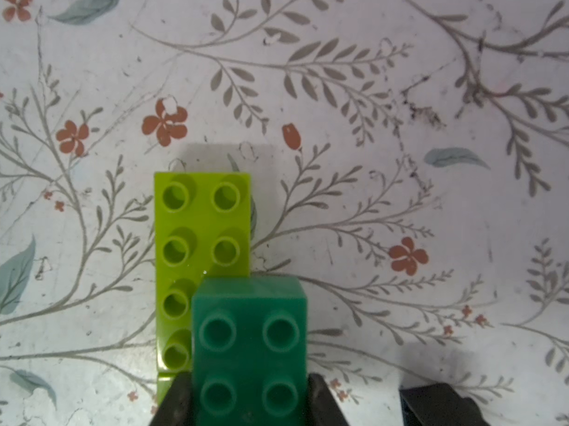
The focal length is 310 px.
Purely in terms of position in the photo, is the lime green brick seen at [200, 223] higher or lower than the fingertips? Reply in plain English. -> In the photo, the lime green brick seen at [200, 223] appears higher than the fingertips.
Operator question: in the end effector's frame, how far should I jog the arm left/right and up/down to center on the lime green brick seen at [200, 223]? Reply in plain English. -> Go 1.7 cm left and 3.9 cm up.
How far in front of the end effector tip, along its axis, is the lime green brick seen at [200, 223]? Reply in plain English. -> 3.0 cm more.
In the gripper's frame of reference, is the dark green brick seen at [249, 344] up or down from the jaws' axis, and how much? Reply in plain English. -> Offset is 2.3 cm up.
